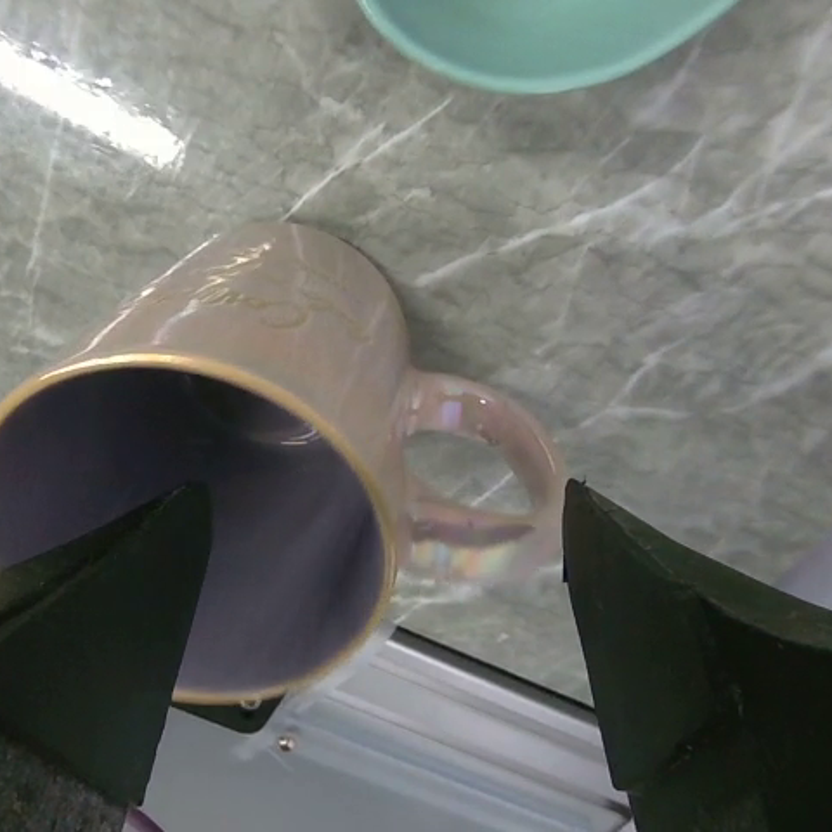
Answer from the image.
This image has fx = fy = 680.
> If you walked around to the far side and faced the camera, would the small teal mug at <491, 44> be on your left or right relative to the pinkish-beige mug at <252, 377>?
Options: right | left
left
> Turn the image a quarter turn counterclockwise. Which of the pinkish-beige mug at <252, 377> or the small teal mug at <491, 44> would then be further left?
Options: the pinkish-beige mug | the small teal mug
the small teal mug
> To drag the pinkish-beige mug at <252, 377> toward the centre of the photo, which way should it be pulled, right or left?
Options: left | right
right
